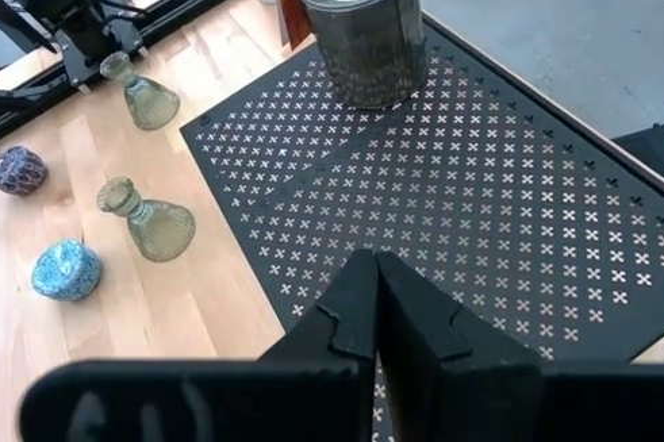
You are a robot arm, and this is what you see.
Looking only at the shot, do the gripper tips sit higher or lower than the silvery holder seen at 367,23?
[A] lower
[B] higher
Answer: [A]
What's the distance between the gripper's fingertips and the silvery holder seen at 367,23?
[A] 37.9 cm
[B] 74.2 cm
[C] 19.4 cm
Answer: [C]
